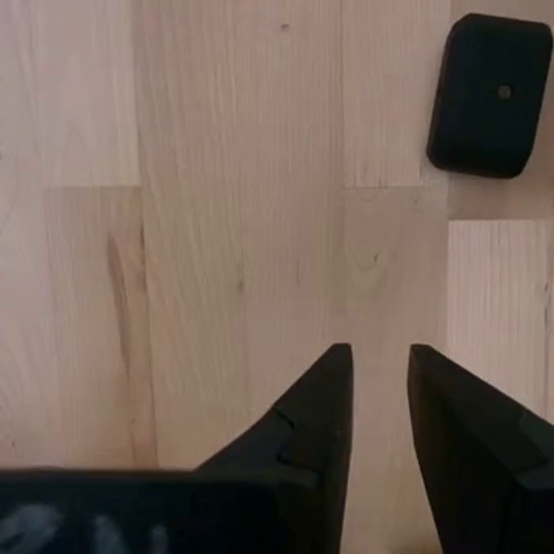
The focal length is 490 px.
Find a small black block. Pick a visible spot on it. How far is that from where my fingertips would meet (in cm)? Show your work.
Where the fingertips would meet: pixel (381, 360), depth ≈ 10.9 cm
Small black block: pixel (497, 46), depth ≈ 19.6 cm
Forward = object depth - fingertip depth = 19.6 - 10.9 = 8.7 cm
Right of the fingertips ≈ 5.5 cm
Down from the fingertips ≈ -11.0 cm
Total distance = √(forward² + right² + down²) = √(8.7² + 5.5² + (-11.0)²) = 15.1 cm
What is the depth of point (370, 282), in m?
0.23
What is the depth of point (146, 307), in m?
0.24
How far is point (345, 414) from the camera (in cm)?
7.0
